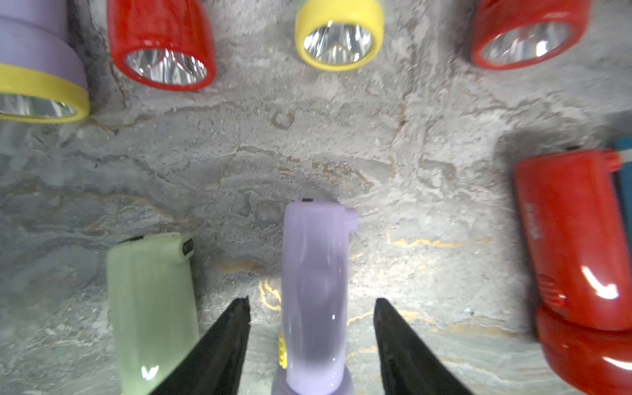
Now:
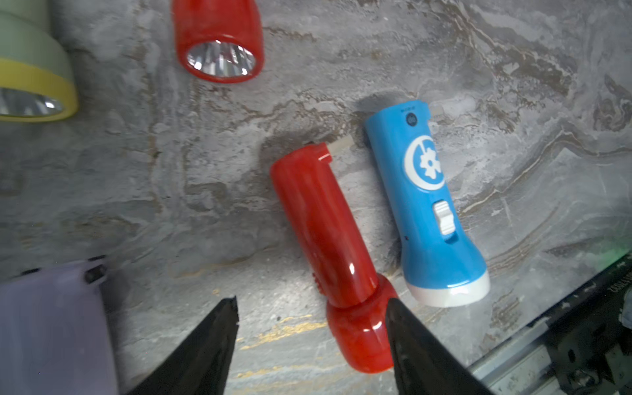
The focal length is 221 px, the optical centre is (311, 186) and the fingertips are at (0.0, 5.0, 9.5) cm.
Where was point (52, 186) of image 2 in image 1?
[313, 129]
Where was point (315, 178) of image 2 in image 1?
[593, 185]
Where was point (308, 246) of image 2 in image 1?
[552, 252]
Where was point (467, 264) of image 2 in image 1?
out of view
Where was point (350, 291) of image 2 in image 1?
[595, 311]
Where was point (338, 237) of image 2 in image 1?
[607, 253]
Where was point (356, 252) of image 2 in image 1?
[623, 275]
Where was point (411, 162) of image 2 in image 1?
out of view
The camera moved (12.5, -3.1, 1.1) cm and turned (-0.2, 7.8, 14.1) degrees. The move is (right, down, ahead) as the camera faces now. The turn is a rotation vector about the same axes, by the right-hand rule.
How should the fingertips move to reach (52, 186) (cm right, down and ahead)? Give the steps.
Same point in image 1: (313, 129)
Lens distortion: small
With the camera's turn undone = (313, 129) rotated by (0.2, -7.8, -14.1) degrees = (269, 132)
Disparity in x = 269 - 52 = 217 px
Pixels from centre = 269 - 311 = -42 px
Depth = (focal length · move right - pixels from centre · move ahead) / disparity = (221 · 12.5 - (-42) · 1.1) / 217 = (2762.5 - (-46.2)) / 217 = 2808.7 / 217 = 12.9 cm
Right of the camera = (x - centre x) · depth / focal length = (52 - 311) · 12.9 / 221 = -15.1 cm
Down from the camera = (y - centre y) · depth / focal length = (186 - 186) · 12.9 / 221 = 0.0 cm
Offset = (right, down, depth) - fingertips = (-15.1, 0.0, 12.9) - (0.0, 5.0, 9.5) = (-15.1, -5.0, 3.4) cm
Between the fingers? no
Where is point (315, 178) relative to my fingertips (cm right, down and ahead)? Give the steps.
Same point in image 1: (593, 185)
Lens distortion: small
With the camera's turn undone = (593, 185) rotated by (0.2, -7.8, -14.1) degrees = (518, 129)
Disparity in x = 518 - 315 = 203 px
Pixels from centre = 518 - 311 = 207 px
Depth = (focal length · move right - pixels from centre · move ahead) / disparity = (221 · 12.5 - 207 · 1.1) / 203 = (2762.5 - 227.7) / 203 = 2534.8 / 203 = 12.5 cm
Right of the camera = (x - centre x) · depth / focal length = (315 - 311) · 12.5 / 221 = 0.2 cm
Down from the camera = (y - centre y) · depth / focal length = (178 - 186) · 12.5 / 221 = -0.5 cm
Offset = (right, down, depth) - fingertips = (0.2, -0.5, 12.5) - (0.0, 5.0, 9.5) = (0.2, -5.5, 3.0) cm
Between the fingers? no
